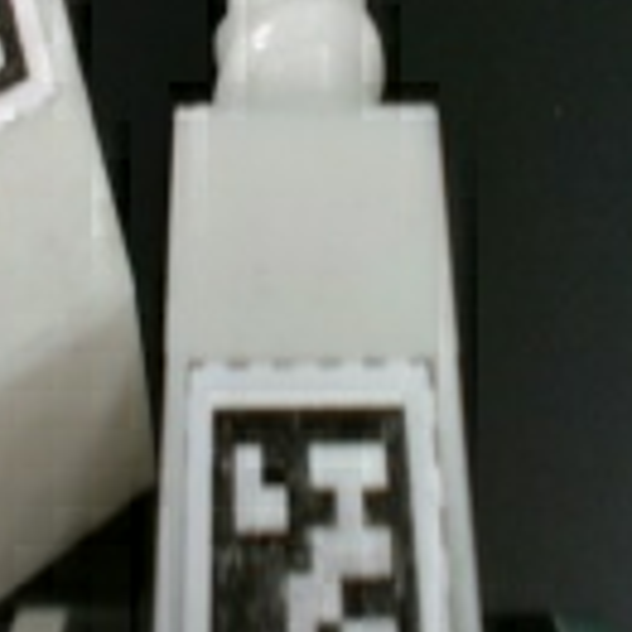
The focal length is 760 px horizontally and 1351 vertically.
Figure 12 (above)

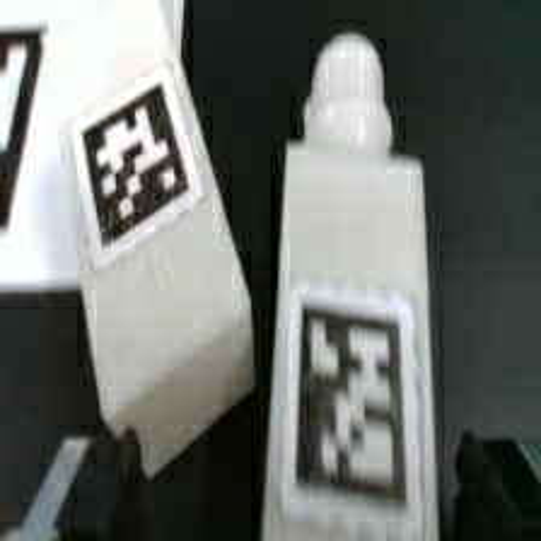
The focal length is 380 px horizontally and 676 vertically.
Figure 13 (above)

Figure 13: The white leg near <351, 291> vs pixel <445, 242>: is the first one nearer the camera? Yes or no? Yes
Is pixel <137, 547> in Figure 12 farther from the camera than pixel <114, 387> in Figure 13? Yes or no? Yes
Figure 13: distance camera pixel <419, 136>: 12.5 cm
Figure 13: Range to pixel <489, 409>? 10.0 cm
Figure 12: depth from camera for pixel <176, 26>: 12.9 cm
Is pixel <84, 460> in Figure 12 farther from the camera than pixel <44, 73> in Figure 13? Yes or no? No
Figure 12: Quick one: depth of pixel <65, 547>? 10.2 cm
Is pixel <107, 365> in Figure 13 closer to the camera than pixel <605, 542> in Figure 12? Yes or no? Yes
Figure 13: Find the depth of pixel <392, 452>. 6.7 cm
